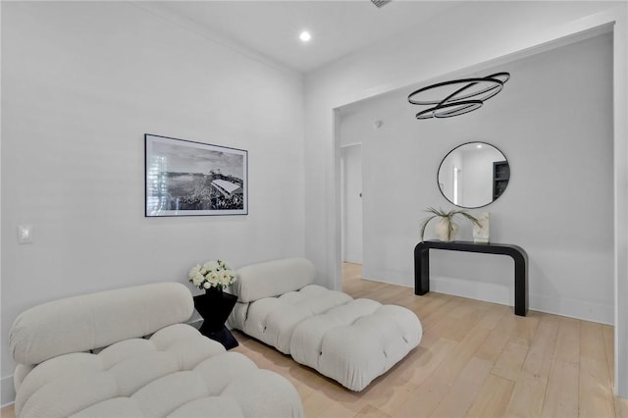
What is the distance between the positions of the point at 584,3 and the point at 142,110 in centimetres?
349

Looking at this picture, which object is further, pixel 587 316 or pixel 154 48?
pixel 587 316

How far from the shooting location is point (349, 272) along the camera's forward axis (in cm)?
576

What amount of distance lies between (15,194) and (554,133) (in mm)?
5069

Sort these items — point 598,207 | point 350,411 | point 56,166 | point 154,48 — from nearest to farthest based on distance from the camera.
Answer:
1. point 350,411
2. point 56,166
3. point 154,48
4. point 598,207

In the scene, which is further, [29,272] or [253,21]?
[253,21]

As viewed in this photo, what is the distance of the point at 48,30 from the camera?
2139 mm

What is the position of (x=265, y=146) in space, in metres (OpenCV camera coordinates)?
(-0.59, -0.75, 3.58)

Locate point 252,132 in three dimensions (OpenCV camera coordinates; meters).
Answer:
(-0.71, -0.88, 3.45)

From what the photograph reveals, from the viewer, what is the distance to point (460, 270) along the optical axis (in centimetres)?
415

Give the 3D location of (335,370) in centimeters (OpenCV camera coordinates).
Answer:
(14, 110, 201)

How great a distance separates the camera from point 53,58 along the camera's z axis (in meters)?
2.16

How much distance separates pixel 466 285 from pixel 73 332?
168 inches

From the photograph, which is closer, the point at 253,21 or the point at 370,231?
the point at 253,21

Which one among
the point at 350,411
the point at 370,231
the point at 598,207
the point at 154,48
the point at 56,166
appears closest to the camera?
the point at 350,411

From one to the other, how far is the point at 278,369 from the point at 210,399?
39.4 inches

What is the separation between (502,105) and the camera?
3748 mm

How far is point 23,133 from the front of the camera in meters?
2.03

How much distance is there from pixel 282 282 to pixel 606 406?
259 centimetres

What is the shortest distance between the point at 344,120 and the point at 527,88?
113 inches

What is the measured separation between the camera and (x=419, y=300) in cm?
399

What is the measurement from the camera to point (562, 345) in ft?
8.70

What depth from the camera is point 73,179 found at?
2.23 metres
